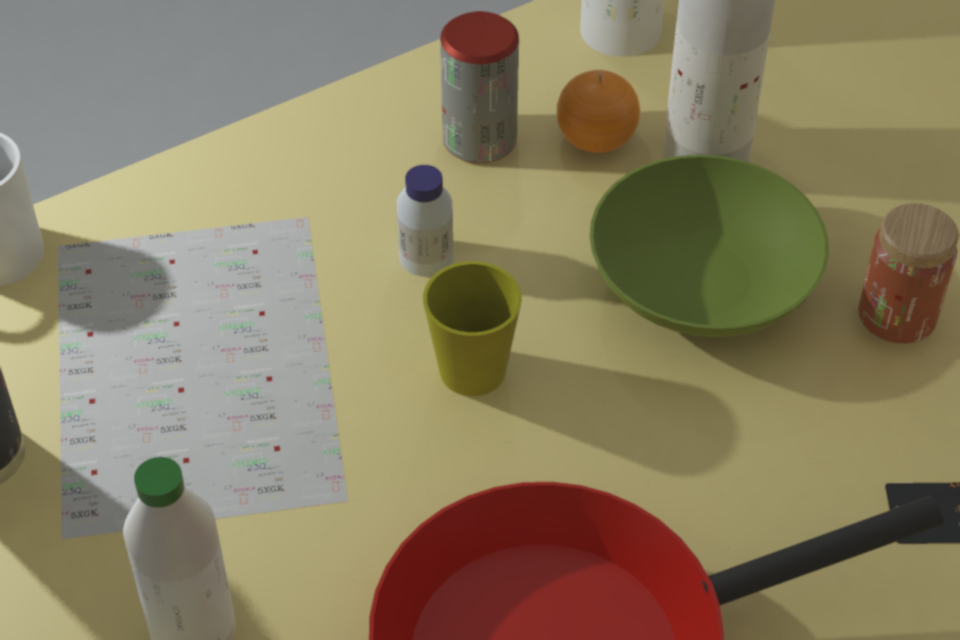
Prompt: Which of the surface at (220, 313) or the bottle at (177, 557) is the shorter distance from the camera?
Response: the bottle at (177, 557)

Prompt: Range to the can at (479, 86)?
Response: about 1.50m

Prompt: How far is the bowl at (708, 244) from where the picture was taken?
Response: about 1.50m

Prompt: Compute the depth of the surface at (503, 99) in camera coordinates.
Response: about 1.52m

Prompt: What is the direct line distance between the bottle at (177, 557) and the can at (479, 86)?
Response: about 0.53m

Prompt: How far off is the surface at (759, 199) from whoever took this picture?
Response: about 1.50m

Prompt: Which of the surface at (32, 209) and the surface at (43, 192) is at the front, depth-wise?
Response: the surface at (32, 209)

